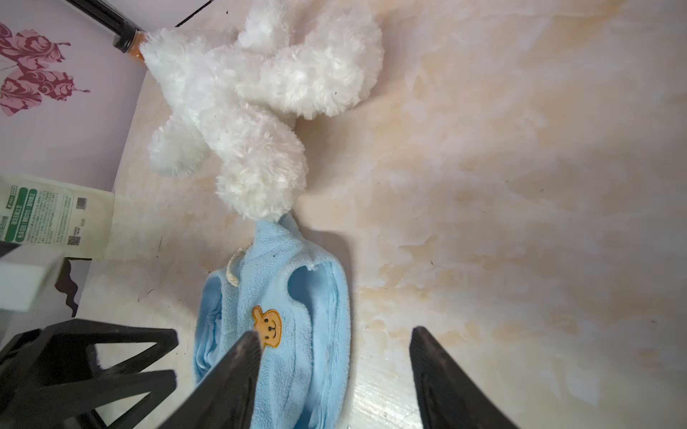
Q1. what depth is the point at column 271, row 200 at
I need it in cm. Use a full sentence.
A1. The distance from the camera to the point at column 271, row 200 comes out to 17.1 cm.

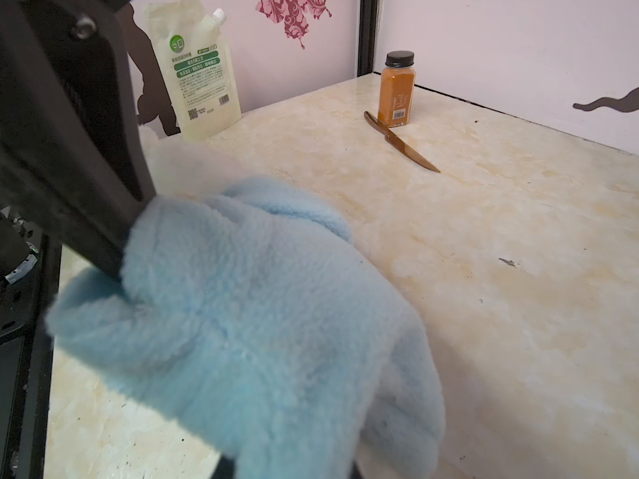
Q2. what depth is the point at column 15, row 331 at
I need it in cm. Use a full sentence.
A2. The distance from the camera to the point at column 15, row 331 comes out to 26.1 cm.

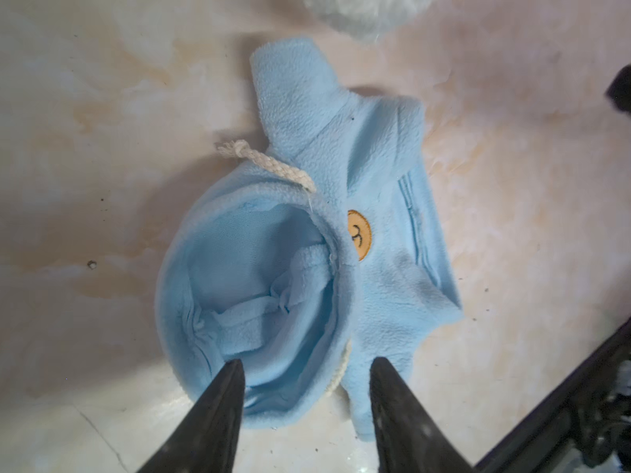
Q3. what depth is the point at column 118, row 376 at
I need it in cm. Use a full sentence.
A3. The distance from the camera to the point at column 118, row 376 comes out to 12.3 cm.

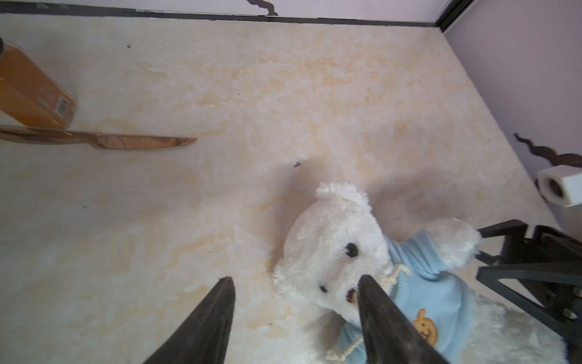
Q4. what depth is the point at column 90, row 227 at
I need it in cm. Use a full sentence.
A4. The distance from the camera to the point at column 90, row 227 comes out to 23.2 cm.

